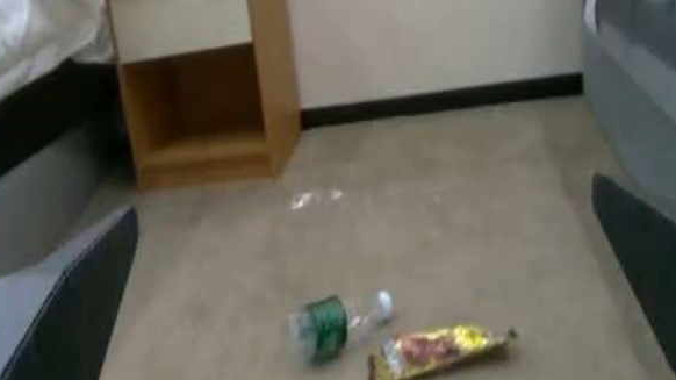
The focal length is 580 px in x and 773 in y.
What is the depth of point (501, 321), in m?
0.86
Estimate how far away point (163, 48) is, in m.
1.46
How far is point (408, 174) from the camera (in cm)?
136.4
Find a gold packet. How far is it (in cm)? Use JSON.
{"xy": [412, 356], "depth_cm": 80.5}
